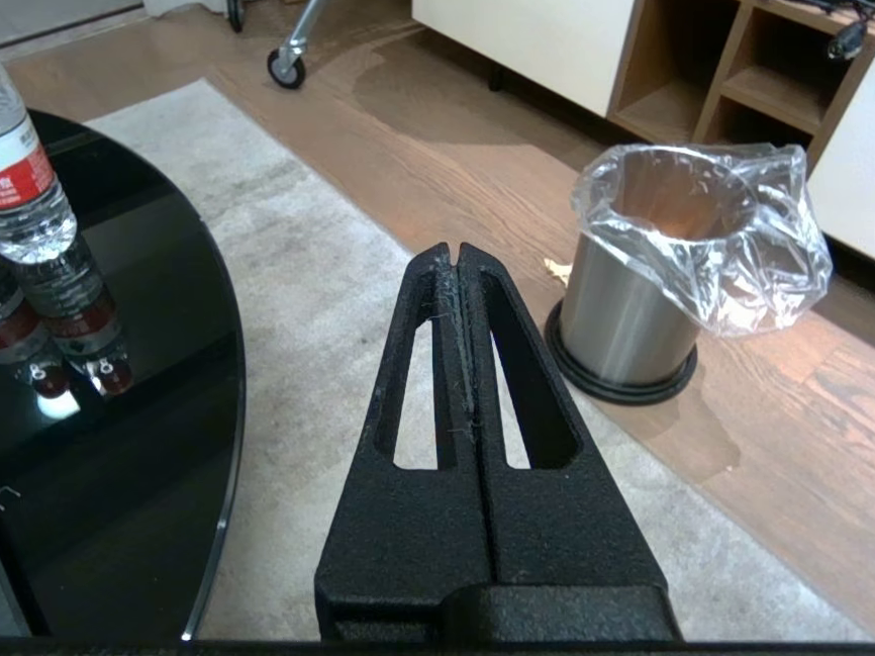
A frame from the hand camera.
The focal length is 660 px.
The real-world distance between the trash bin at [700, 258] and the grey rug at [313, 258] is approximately 0.671 meters.
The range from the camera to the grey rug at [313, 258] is 1.194 meters.
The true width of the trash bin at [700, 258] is 0.311 meters.
